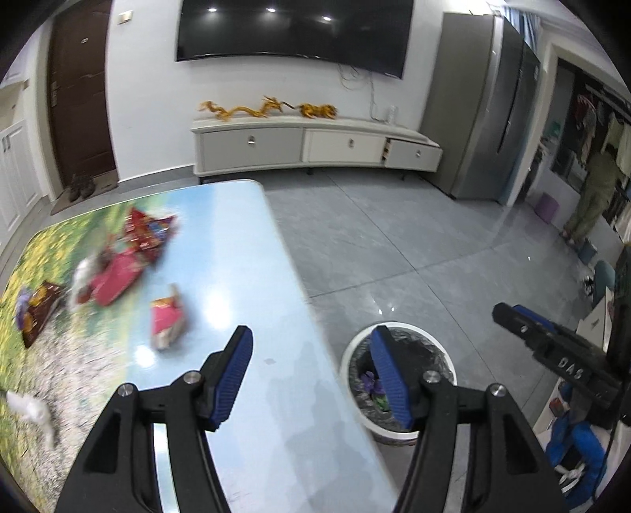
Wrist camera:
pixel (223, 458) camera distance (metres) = 0.132
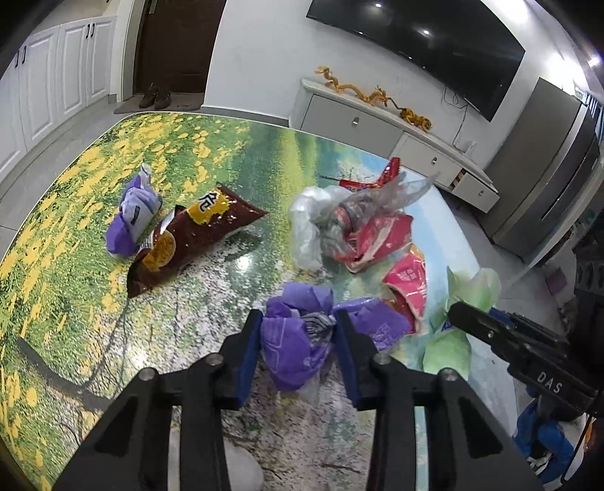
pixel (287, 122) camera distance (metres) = 1.369
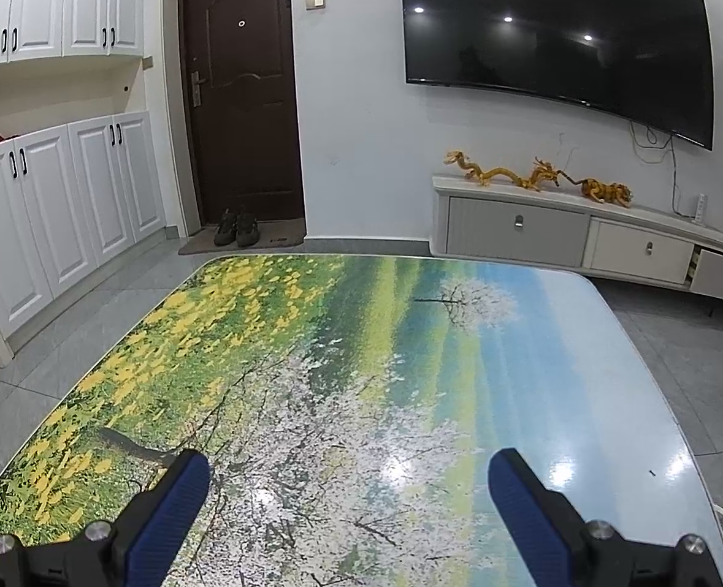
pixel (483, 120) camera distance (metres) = 1.450
